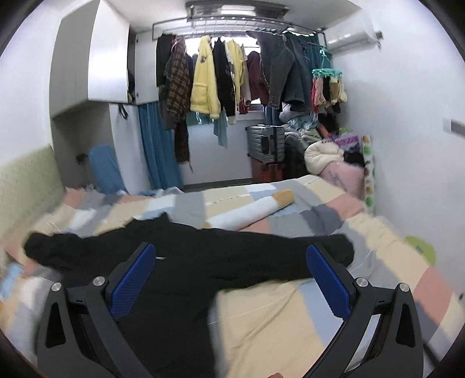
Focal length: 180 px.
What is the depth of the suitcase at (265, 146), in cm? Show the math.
Physical size ~ 40.8 cm
Edges: (264, 125), (267, 163)
Apparent size = sqrt((267 - 264)**2 + (163 - 125)**2) = 38 px
Distance from the camera = focal length * physical size / apparent size = 180 * 40.8 / 38 = 193.3 cm
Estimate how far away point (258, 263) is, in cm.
44.6
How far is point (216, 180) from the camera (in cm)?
256.5
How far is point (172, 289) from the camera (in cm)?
38.9
